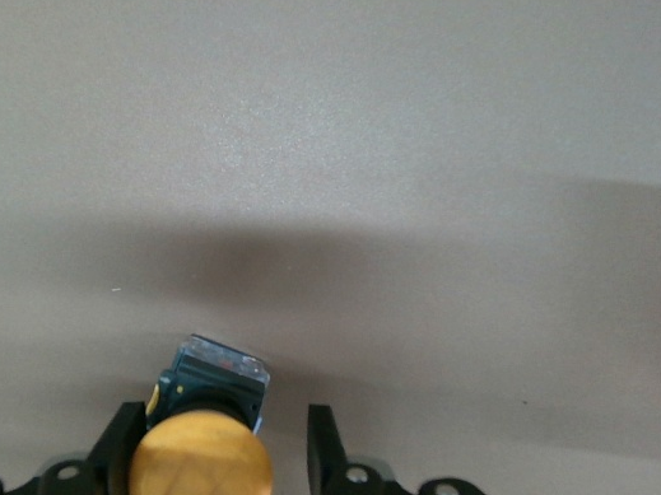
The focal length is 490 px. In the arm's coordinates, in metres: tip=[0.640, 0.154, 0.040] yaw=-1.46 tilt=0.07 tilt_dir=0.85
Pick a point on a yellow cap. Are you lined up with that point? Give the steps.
Yellow cap: pixel (200, 479)
Spot straight below the gripper: (229, 431)
Offset right in the picture ≈ -0.002 m
Offset up in the picture ≈ 0.006 m (as if seen from straight overhead; perspective puts the point's pixel below the landing spot)
Picture right, in the arm's axes = (cos(yaw), sin(yaw)) = (cos(-1.46), sin(-1.46)) = (0.111, -0.994)
Picture up, in the arm's axes = (-sin(yaw), cos(yaw)) = (0.994, 0.111)
Move = offset right × picture right + offset up × picture up = -0.002 × (0.111, -0.994) + 0.006 × (0.994, 0.111) = (0.006, 0.003) m
Target = tip + move = (0.640, 0.154) + (0.006, 0.003) = (0.646, 0.157) m
Length of the move = √(0.006² + 0.003²) = 0.007 m
Lined up (within 0.02 m)? 0.007 < 0.02, so yes
